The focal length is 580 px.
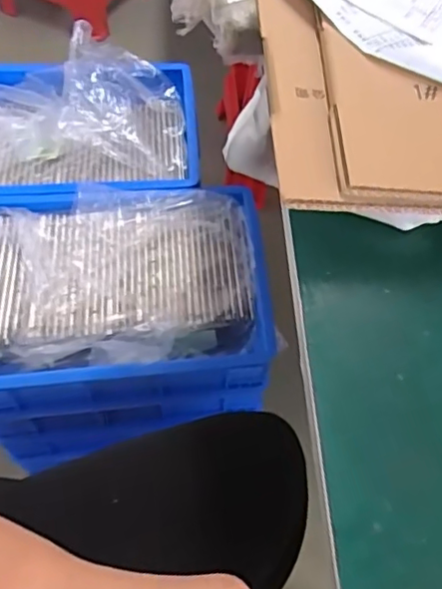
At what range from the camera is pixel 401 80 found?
1.534ft

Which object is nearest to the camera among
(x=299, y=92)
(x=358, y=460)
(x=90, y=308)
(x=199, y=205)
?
(x=358, y=460)

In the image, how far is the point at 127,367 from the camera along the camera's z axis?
0.77 metres

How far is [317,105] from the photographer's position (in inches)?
18.34

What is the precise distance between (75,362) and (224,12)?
0.48 m

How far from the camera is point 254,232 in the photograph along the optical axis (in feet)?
2.92

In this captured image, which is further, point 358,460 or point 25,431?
point 25,431

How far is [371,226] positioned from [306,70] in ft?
0.48

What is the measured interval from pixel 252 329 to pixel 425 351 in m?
0.42

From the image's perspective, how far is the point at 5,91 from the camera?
1021mm

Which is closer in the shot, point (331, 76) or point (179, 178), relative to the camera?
point (331, 76)

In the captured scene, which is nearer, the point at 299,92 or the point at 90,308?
the point at 299,92

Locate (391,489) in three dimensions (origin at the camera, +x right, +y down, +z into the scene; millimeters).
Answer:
(108, 122, 368)

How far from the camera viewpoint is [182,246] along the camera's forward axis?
857 millimetres

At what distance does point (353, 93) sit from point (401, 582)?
0.35m

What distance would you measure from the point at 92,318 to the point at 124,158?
28.1cm

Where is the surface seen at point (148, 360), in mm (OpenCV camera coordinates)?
(-93, 84, 785)

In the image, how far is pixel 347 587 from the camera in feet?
1.11

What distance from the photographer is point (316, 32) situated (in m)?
0.50

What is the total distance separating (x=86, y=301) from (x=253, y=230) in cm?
26.5

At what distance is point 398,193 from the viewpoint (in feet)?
1.37

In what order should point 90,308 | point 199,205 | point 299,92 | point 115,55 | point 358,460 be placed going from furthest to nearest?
point 115,55 > point 199,205 > point 90,308 > point 299,92 > point 358,460

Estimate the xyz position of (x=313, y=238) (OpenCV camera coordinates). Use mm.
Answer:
(73, -44, 446)
